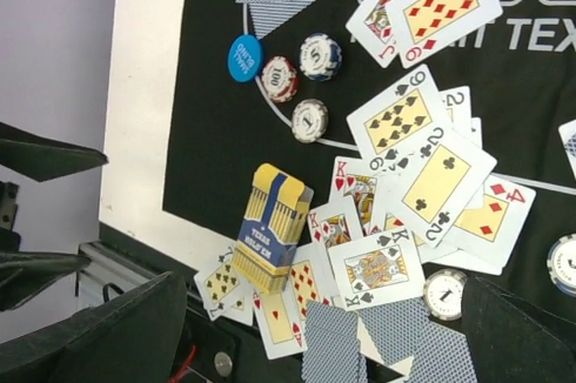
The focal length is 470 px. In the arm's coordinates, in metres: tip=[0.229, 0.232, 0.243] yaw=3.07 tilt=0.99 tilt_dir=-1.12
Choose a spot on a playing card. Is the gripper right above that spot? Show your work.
Playing card: at (446, 7)
Where the gripper would land: (525, 238)
Error right in the image ≈ -0.064 m
Error up in the image ≈ 0.182 m
Image right, in the arm's axes = (cos(yaw), sin(yaw)) = (cos(3.07), sin(3.07)) = (-0.997, 0.072)
Image up, in the arm's axes = (-sin(yaw), cos(yaw)) = (-0.072, -0.997)
Move = error right × image right + error up × image up = -0.064 × (-0.997, 0.072) + 0.182 × (-0.072, -0.997) = (0.051, -0.186) m
Target = tip + move = (0.229, 0.232) + (0.051, -0.186) = (0.280, 0.046) m
Distance to move = √(0.051² + (-0.186)²) = 0.193 m
Lined up (within 0.02 m)? 0.193 ≥ 0.02, so no
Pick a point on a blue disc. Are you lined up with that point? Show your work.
Blue disc: at (245, 56)
Where the gripper would land: (525, 238)
Error right in the image ≈ -0.292 m
Error up in the image ≈ 0.183 m
Image right, in the arm's axes = (cos(yaw), sin(yaw)) = (cos(3.07), sin(3.07)) = (-0.997, 0.072)
Image up, in the arm's axes = (-sin(yaw), cos(yaw)) = (-0.072, -0.997)
Move = error right × image right + error up × image up = -0.292 × (-0.997, 0.072) + 0.183 × (-0.072, -0.997) = (0.278, -0.203) m
Target = tip + move = (0.229, 0.232) + (0.278, -0.203) = (0.507, 0.029) m
Distance to move = √(0.278² + (-0.203)²) = 0.344 m
Lined up (within 0.02 m)? 0.344 ≥ 0.02, so no
